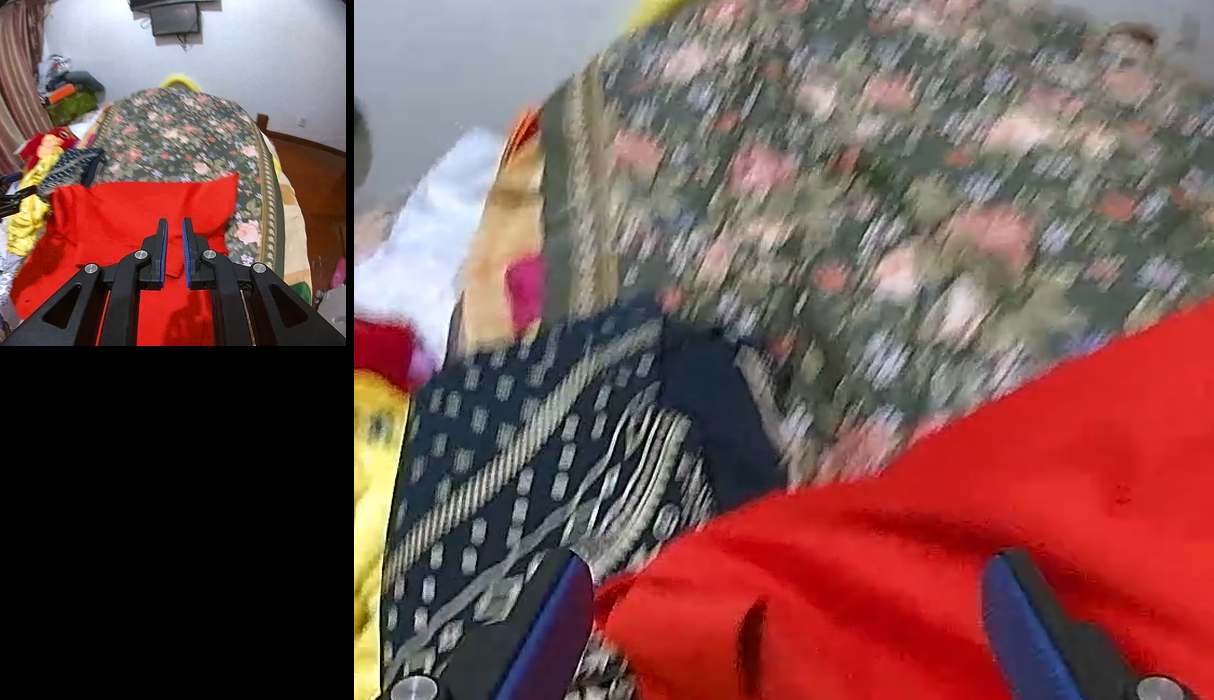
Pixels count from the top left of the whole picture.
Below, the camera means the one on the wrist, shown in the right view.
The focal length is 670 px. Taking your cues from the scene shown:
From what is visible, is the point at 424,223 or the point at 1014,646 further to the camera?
the point at 424,223

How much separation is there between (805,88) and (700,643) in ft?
1.64

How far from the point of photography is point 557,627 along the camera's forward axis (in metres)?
0.09

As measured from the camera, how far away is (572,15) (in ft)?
4.25

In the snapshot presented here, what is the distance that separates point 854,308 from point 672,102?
356 millimetres

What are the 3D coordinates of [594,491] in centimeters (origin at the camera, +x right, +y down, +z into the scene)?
(-10.2, 7.5, 34.2)

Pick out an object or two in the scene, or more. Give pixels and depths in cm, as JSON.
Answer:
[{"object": "large red fleece jacket", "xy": [1165, 559], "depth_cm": 20.7}, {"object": "navy patterned garment", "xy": [561, 451], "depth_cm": 35.8}, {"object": "floral bedspread", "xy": [895, 180], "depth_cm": 42.8}]

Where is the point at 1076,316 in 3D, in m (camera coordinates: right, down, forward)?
(0.152, -0.019, 0.320)

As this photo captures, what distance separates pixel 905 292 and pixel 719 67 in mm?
381

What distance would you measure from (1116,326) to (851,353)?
14.5cm

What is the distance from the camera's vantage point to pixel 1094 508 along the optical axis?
0.24m

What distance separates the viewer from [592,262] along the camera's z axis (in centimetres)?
52.9

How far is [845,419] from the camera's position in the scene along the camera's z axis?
1.150 feet

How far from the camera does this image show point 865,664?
0.23 metres

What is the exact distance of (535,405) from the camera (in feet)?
1.24

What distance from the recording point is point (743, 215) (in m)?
0.48

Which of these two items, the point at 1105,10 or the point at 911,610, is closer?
the point at 911,610

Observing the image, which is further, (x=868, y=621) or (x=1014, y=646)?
(x=868, y=621)
